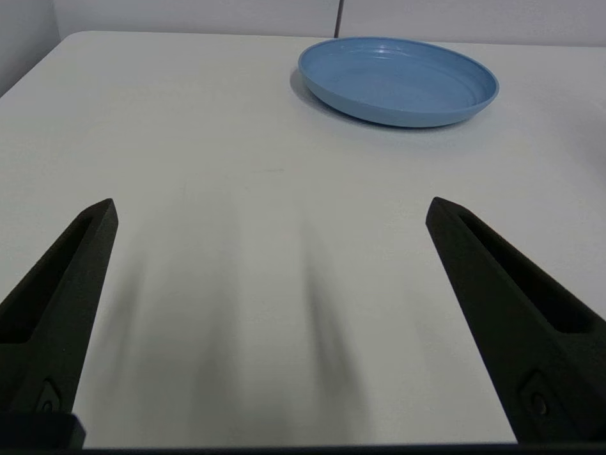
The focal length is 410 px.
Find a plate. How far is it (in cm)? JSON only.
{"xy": [401, 82], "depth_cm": 45.8}
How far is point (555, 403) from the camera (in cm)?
7.3
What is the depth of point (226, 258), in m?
0.253
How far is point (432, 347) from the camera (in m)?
0.209
